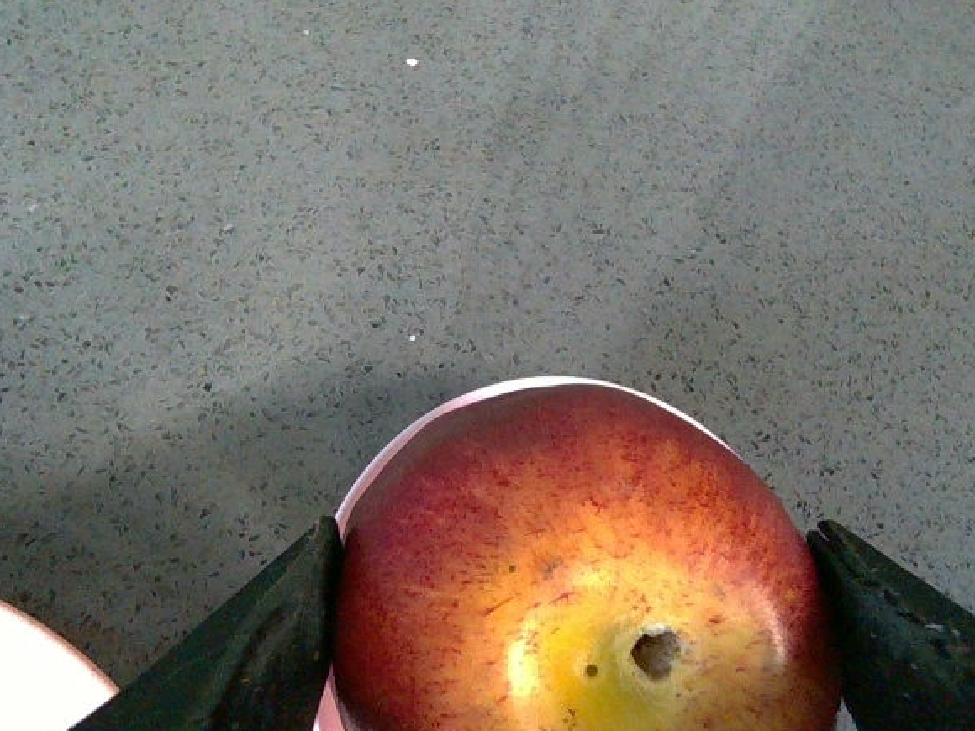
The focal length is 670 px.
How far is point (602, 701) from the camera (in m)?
0.077
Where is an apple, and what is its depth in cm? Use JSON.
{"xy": [584, 612], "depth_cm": 7.8}
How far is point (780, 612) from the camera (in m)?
0.083
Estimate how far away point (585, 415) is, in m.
0.090
